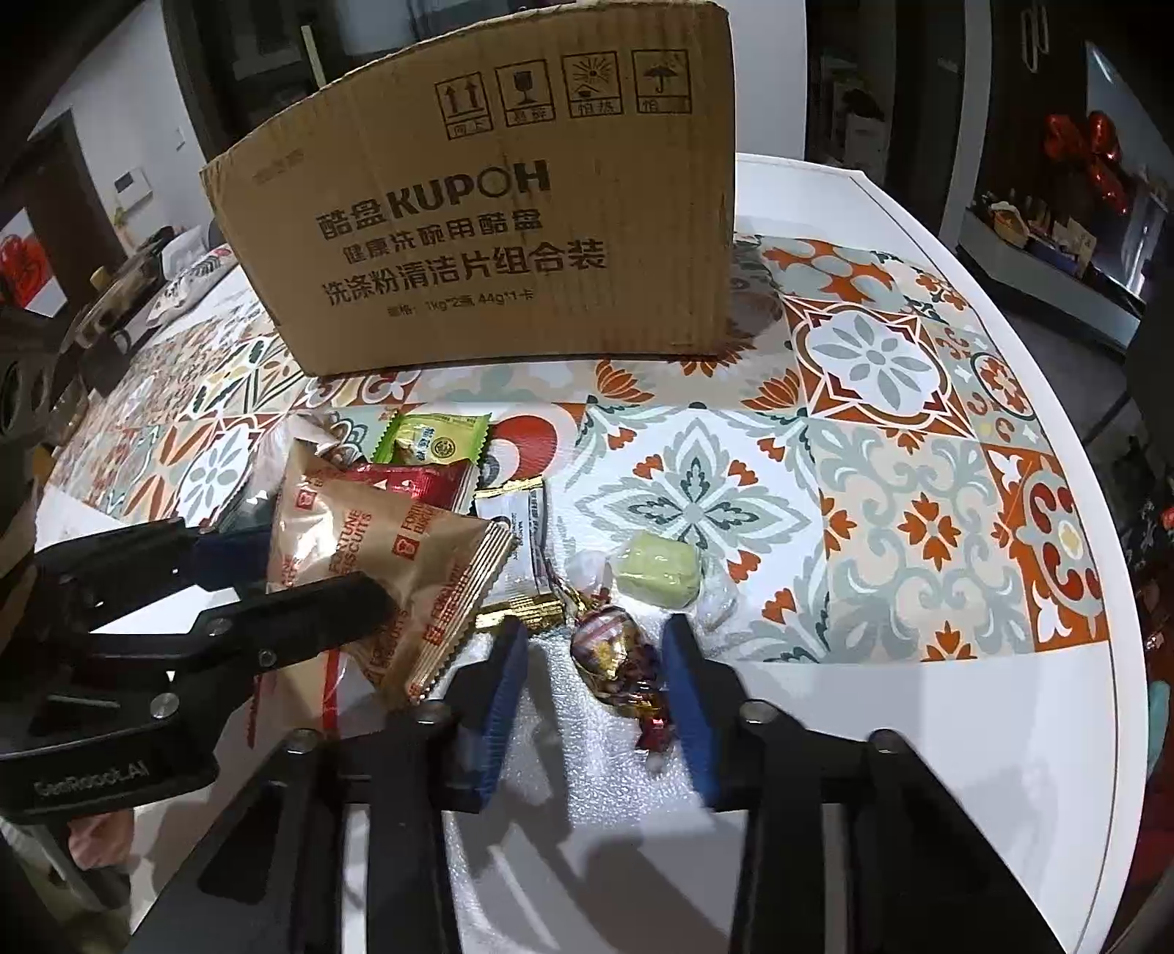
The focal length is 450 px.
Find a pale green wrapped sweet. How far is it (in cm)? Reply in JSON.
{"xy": [657, 569], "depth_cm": 13.1}
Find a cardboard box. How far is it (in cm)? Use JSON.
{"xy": [499, 213], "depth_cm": 13.8}
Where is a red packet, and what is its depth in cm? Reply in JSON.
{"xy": [418, 483], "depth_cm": 15.1}
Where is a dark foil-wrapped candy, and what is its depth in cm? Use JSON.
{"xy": [617, 653], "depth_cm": 11.0}
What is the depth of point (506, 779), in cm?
11.1
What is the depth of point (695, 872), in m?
0.090
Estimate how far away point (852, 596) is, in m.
0.127
